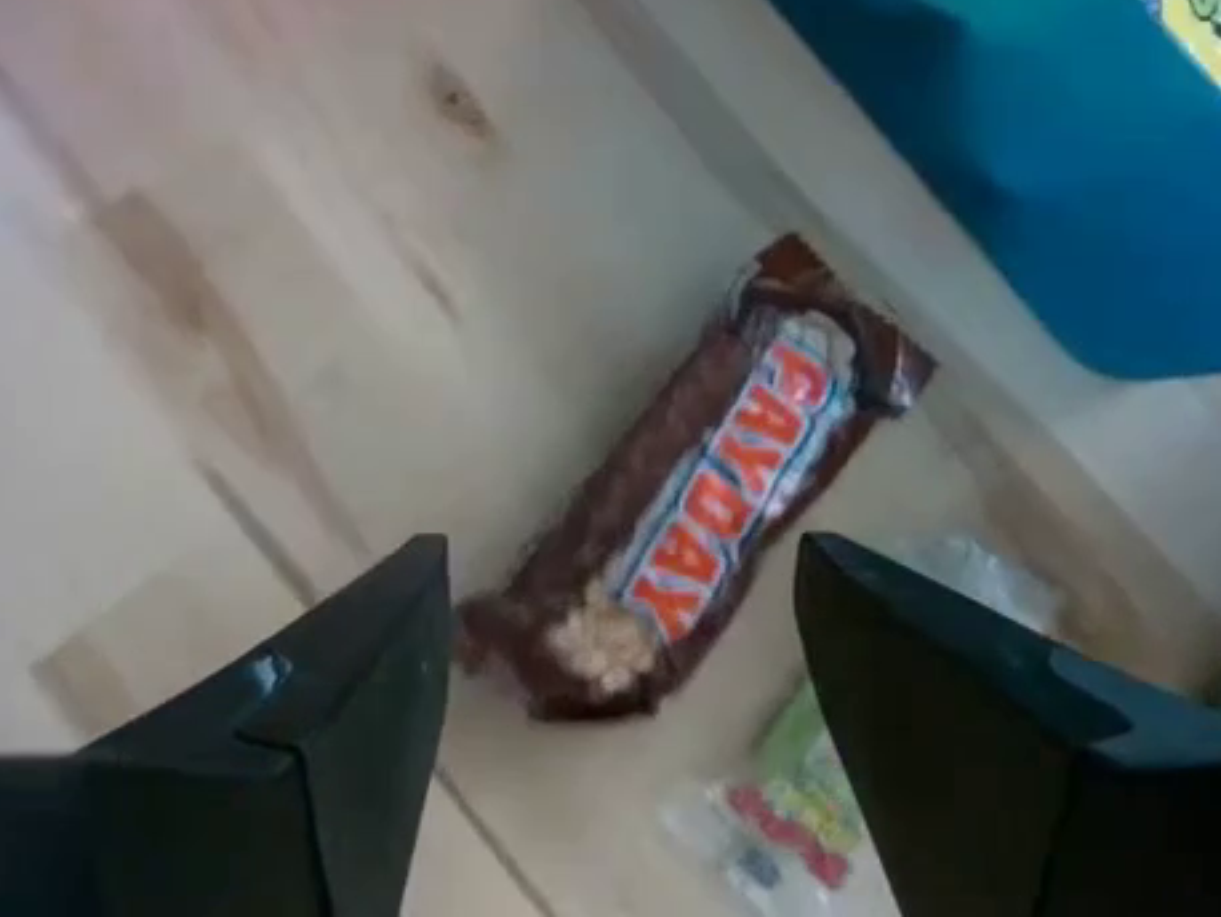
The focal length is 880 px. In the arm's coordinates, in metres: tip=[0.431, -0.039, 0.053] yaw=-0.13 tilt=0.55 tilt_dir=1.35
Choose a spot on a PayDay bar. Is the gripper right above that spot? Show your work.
PayDay bar: pixel (691, 523)
Where the gripper would land: (617, 585)
Gap right in the picture ≈ 0.013 m
Gap up in the picture ≈ 0.010 m
Picture right, in the arm's axes = (cos(yaw), sin(yaw)) = (cos(-0.13), sin(-0.13)) = (0.992, -0.130)
Picture up, in the arm's axes = (-sin(yaw), cos(yaw)) = (0.130, 0.992)
Move = gap right × picture right + gap up × picture up = 0.013 × (0.992, -0.130) + 0.010 × (0.130, 0.992) = (0.014, 0.008) m
Goal = tip + move = (0.431, -0.039) + (0.014, 0.008) = (0.445, -0.031) m
Distance to move = √(0.014² + 0.008²) = 0.016 m
Lined up (within 0.02 m)? 0.016 < 0.02, so yes
